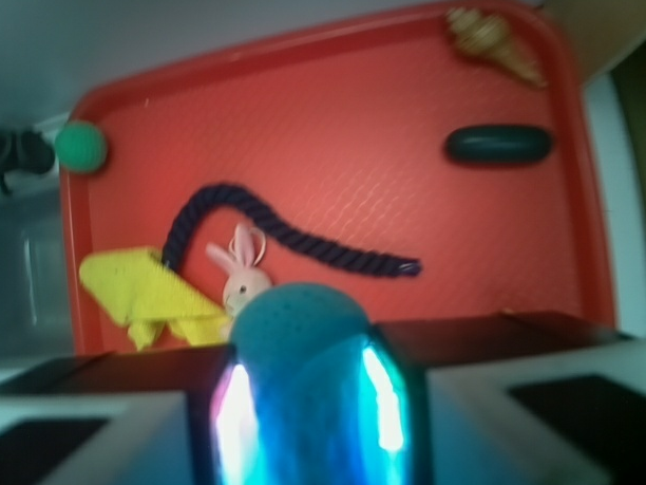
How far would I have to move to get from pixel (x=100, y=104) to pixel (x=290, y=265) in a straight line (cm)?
23.0 cm
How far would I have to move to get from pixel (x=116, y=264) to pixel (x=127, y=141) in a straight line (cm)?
11.4 cm
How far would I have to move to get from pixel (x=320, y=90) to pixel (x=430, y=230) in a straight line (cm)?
14.1 cm
